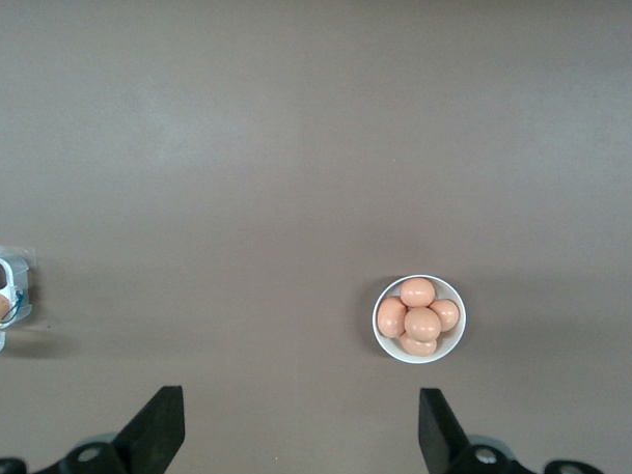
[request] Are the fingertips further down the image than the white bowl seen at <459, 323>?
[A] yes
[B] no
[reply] A
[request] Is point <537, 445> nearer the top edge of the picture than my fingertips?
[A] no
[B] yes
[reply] A
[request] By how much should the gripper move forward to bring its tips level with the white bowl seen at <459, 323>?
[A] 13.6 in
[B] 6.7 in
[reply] A
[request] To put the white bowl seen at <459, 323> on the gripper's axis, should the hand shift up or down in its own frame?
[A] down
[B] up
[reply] A
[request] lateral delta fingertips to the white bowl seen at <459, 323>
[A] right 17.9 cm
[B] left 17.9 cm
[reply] A
